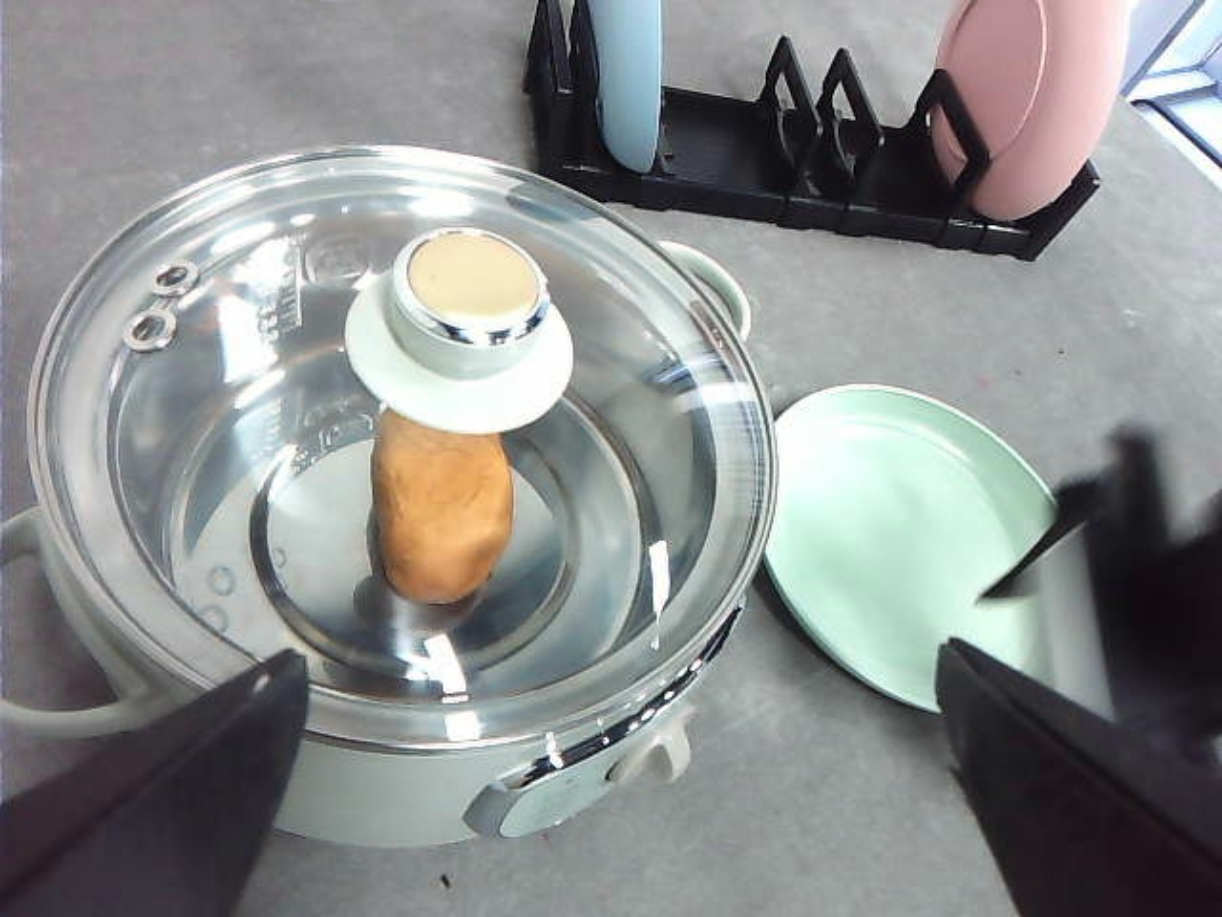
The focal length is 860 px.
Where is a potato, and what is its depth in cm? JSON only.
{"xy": [443, 509], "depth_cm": 31.9}
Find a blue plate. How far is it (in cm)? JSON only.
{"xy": [627, 77], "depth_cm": 49.0}
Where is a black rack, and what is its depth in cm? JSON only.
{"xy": [802, 161], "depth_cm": 61.2}
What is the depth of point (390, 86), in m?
0.60
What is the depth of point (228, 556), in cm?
34.9
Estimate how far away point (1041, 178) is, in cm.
59.9
